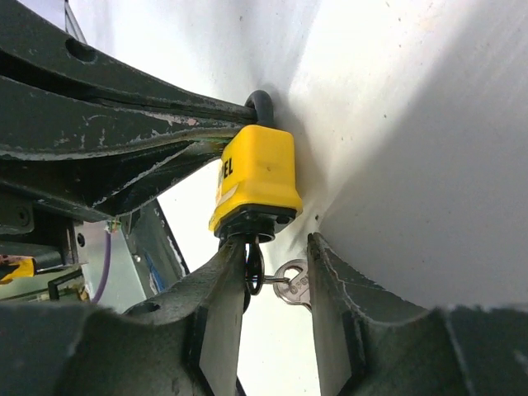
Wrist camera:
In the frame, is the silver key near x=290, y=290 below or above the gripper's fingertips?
below
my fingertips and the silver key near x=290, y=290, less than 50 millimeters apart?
yes
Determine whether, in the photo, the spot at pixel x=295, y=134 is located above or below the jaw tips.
above
